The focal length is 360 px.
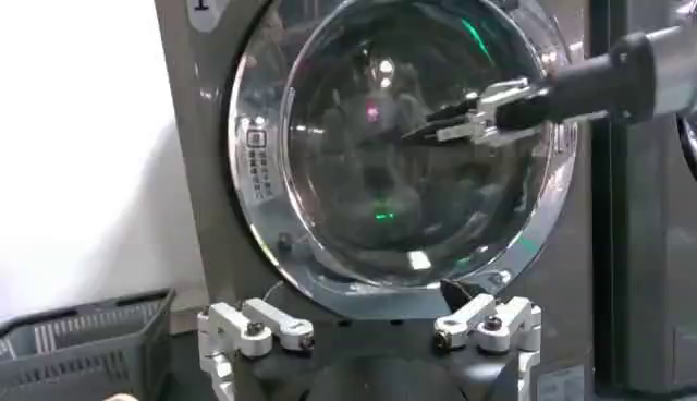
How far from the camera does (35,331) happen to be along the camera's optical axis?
106.9cm

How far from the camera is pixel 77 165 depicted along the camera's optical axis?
1142 mm

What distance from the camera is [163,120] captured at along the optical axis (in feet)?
3.87

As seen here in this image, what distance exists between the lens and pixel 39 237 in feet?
3.80

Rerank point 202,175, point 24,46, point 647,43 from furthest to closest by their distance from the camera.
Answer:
point 24,46
point 202,175
point 647,43

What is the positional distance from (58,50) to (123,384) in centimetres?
98.0

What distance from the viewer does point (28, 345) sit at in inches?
41.50

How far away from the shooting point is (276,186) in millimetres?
461

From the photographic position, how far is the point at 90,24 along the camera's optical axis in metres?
1.08

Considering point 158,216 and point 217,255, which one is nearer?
point 217,255

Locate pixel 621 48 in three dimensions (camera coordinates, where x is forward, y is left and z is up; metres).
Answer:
(0.273, -0.211, 0.117)

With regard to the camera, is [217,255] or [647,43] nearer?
[647,43]

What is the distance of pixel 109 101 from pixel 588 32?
1.30 metres

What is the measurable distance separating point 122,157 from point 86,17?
424mm

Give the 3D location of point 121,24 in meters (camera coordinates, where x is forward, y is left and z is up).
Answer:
(1.104, 0.696, 0.546)

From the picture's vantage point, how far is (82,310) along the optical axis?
1068 millimetres

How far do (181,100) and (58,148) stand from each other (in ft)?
2.73
